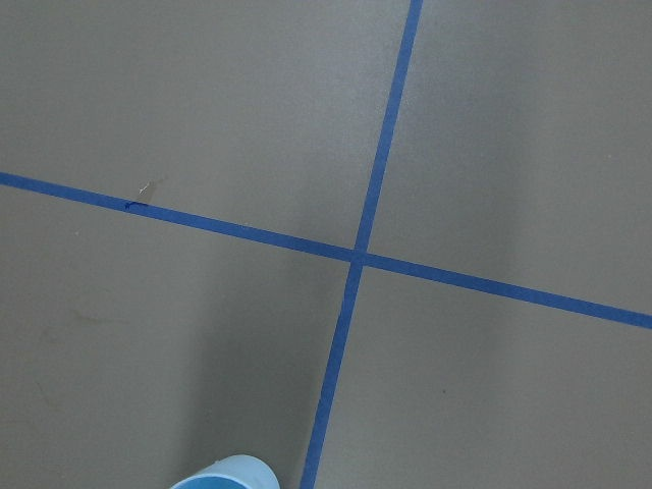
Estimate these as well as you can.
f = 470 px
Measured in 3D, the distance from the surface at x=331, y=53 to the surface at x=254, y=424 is 31 cm.
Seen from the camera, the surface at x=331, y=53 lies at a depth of 40 cm.
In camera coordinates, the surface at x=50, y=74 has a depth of 41 cm.
